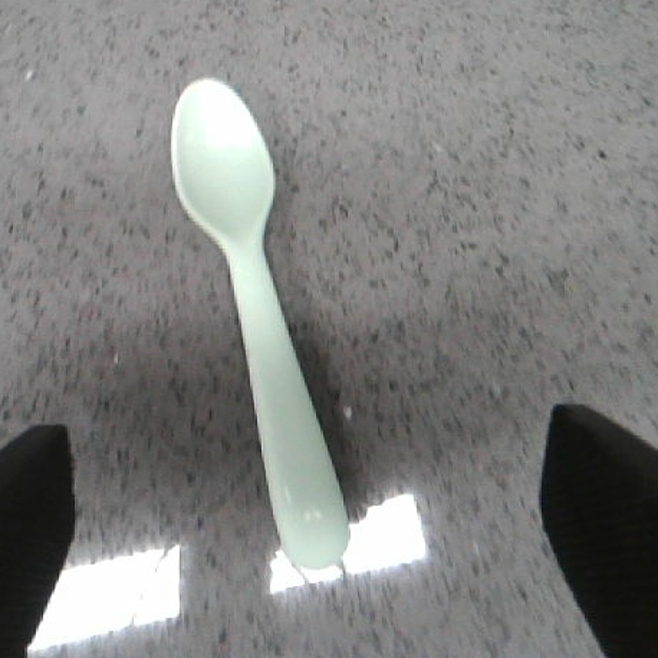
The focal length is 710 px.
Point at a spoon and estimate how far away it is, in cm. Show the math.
Position in the image: (220, 154)
Edge pixels: (197, 82), (334, 562)
Span in pixels = √((334 - 197)² + (562 - 82)²) = 499 px
Real span ≈ 16.1 cm
Depth = focal length × real span / span in pixels = 710 × 16.1 / 499 = 22.9 cm
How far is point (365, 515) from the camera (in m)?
0.228
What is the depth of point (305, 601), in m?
0.222
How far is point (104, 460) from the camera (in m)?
0.223
